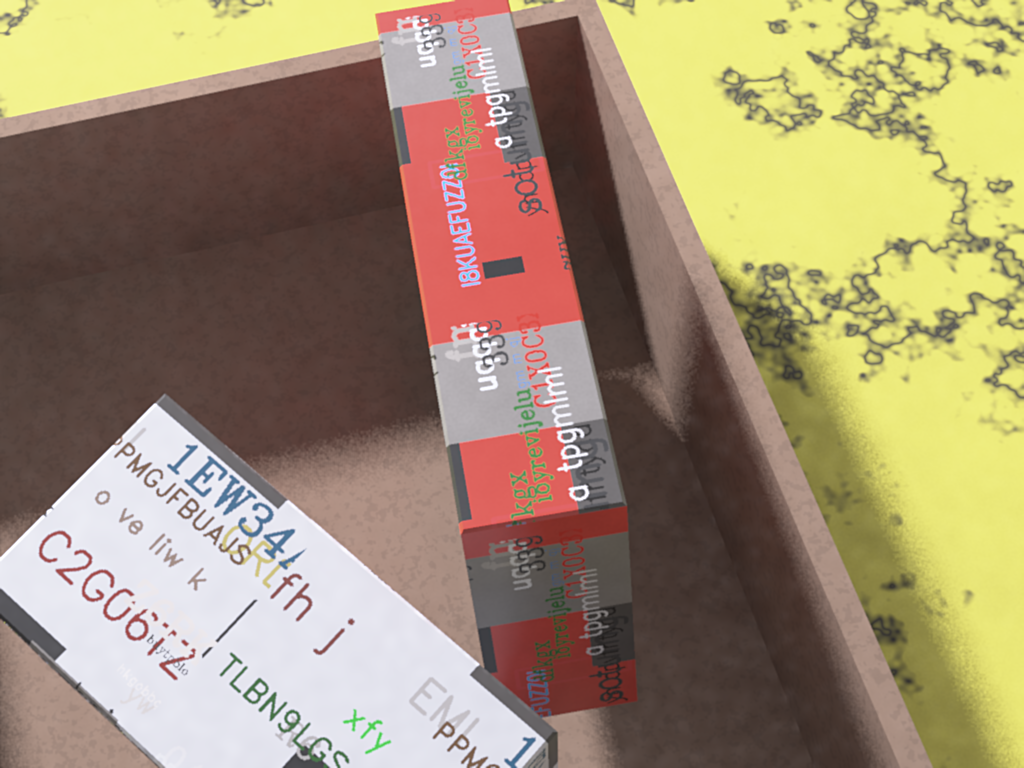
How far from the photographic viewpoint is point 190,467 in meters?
0.458

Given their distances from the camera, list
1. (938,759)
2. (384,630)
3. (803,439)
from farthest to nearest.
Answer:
(803,439)
(938,759)
(384,630)

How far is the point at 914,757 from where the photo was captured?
467 millimetres

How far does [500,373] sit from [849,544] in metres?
0.175

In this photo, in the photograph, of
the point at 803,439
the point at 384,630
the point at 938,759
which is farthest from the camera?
the point at 803,439

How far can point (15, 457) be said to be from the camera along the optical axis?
602 mm

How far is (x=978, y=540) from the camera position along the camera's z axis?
587 millimetres

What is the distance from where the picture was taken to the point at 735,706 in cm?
55.4

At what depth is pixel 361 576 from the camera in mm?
448

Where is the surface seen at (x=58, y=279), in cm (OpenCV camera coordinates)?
(-14.9, -3.4, 64.0)

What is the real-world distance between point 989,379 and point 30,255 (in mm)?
310

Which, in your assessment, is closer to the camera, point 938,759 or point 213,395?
point 938,759

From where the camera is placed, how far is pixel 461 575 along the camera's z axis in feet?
1.896

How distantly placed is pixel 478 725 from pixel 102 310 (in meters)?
0.256

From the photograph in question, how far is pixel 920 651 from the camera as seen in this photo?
56.6cm

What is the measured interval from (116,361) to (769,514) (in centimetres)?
22.2

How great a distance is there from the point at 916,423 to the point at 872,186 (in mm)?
97

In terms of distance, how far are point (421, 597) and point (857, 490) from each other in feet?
0.453

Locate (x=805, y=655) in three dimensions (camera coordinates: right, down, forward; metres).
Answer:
(0.079, 0.073, 0.525)

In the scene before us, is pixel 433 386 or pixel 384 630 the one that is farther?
pixel 433 386

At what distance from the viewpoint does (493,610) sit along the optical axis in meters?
0.455

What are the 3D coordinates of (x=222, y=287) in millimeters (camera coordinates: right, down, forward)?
(-95, -32, 639)
